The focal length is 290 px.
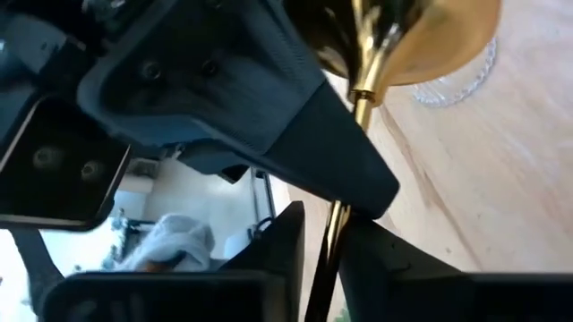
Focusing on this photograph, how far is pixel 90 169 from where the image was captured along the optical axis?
0.359ft

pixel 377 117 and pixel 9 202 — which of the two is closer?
pixel 9 202

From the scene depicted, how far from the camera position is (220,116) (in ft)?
0.258

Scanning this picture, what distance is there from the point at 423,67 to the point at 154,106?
0.313 feet

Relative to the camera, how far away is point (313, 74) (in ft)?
0.268

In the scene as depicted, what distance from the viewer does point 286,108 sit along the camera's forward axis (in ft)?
0.268

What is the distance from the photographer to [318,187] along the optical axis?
0.082 m

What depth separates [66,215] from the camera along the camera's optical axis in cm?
10.5

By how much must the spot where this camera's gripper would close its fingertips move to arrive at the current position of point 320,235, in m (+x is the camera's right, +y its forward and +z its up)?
(0.027, 0.217, -0.064)

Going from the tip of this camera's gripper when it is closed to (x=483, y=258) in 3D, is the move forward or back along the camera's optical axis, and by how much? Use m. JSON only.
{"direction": "forward", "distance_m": 0.069}

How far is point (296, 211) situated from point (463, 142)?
6.54 inches

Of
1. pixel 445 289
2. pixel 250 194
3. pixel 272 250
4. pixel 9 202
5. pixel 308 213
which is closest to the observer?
pixel 445 289

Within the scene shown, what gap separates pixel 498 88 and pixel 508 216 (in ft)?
0.274

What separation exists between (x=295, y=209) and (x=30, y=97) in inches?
3.43

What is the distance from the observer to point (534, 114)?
6.68 inches

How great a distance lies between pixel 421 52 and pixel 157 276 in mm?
108

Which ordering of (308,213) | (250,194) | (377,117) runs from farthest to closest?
(250,194), (308,213), (377,117)

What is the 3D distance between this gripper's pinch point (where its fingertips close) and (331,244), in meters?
0.023

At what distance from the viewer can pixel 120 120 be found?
71 mm

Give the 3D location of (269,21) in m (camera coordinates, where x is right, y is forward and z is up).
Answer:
(-0.005, 0.080, 0.039)

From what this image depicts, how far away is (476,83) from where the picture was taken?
20.3cm

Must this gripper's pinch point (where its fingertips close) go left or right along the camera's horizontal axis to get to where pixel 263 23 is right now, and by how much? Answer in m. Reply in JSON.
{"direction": "left", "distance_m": 0.017}

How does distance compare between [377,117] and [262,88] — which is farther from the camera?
[377,117]

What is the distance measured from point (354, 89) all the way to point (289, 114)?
0.028 metres

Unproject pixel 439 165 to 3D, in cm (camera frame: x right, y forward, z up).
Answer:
(11.4, 21.7, -0.2)

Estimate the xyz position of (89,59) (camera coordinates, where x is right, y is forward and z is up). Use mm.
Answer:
(-58, 83, 30)

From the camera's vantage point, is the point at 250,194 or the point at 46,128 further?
the point at 250,194
